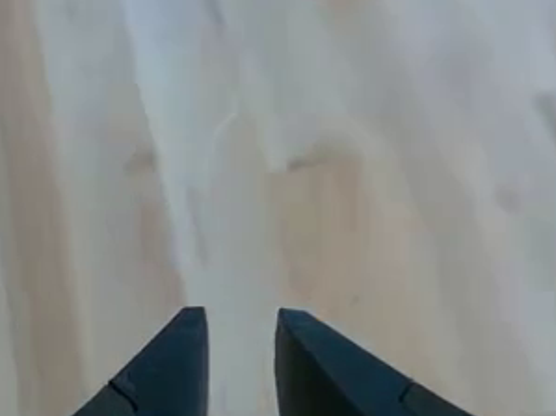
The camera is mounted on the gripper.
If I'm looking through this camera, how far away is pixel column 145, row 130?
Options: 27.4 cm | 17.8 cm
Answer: 27.4 cm
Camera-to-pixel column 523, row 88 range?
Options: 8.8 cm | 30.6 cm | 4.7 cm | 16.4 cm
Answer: 30.6 cm
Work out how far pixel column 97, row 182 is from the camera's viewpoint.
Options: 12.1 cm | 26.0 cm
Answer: 26.0 cm
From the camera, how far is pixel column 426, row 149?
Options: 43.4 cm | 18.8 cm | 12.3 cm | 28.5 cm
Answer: 28.5 cm
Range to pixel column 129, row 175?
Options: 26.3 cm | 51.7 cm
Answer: 26.3 cm
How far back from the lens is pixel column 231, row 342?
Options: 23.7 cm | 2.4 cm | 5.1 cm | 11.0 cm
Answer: 23.7 cm
